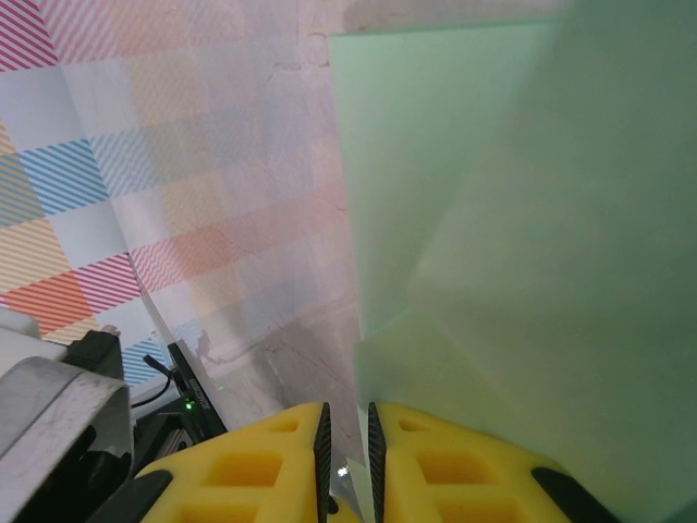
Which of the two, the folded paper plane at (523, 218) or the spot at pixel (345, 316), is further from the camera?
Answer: Looking at the folded paper plane at (523, 218) and the spot at pixel (345, 316), the one further back is the spot at pixel (345, 316).
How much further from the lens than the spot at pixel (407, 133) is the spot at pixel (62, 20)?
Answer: Depth-wise, the spot at pixel (62, 20) exceeds the spot at pixel (407, 133) by 10.0 inches.
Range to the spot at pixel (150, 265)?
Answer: The estimated depth of the spot at pixel (150, 265) from the camera is 16.4 inches.
